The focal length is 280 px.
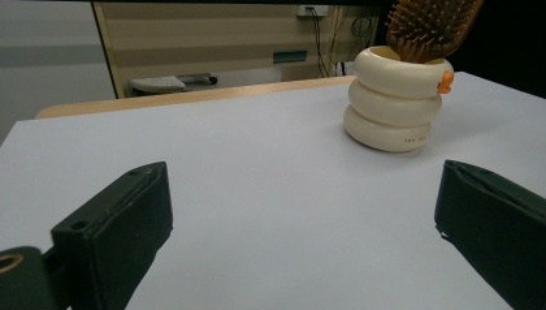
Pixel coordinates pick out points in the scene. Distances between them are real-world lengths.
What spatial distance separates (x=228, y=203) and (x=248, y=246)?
48 millimetres

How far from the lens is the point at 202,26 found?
4.279ft

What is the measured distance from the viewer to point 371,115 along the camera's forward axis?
30.4 cm

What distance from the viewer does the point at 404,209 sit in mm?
244

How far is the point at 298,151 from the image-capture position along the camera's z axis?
31.2cm

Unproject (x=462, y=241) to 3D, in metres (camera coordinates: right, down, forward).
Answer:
(0.055, 0.025, 0.081)

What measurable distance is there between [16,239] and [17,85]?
123.3 centimetres

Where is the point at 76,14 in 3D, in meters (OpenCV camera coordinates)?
(-0.744, -0.528, 1.060)

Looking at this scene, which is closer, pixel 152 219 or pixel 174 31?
pixel 152 219

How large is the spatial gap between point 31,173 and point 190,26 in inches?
47.27

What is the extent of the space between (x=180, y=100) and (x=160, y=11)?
3.193ft

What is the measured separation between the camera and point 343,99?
1.474 feet

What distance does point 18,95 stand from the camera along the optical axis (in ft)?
3.585

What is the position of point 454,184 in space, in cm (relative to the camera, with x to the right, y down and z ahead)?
(5.3, 0.9, 8.2)

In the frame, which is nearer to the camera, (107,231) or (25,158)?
(107,231)

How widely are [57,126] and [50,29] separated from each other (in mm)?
1019

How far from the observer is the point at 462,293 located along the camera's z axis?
0.590 ft

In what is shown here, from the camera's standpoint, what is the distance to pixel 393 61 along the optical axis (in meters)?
0.276

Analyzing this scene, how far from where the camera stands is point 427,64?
0.984 ft

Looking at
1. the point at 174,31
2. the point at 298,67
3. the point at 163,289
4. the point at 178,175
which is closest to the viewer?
the point at 163,289

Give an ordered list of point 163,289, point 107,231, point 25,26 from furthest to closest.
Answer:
point 25,26 > point 163,289 > point 107,231

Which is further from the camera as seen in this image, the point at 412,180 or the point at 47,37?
the point at 47,37

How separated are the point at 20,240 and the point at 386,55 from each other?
1.233ft
